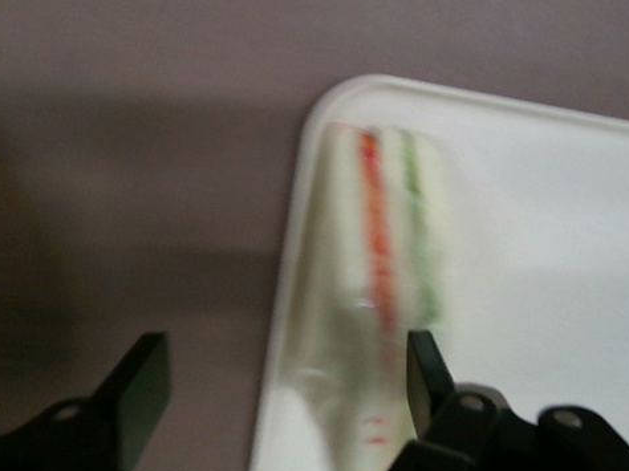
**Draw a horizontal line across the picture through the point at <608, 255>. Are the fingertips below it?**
yes

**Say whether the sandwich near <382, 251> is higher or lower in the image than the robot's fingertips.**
higher

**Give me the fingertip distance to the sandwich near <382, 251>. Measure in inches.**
2.6

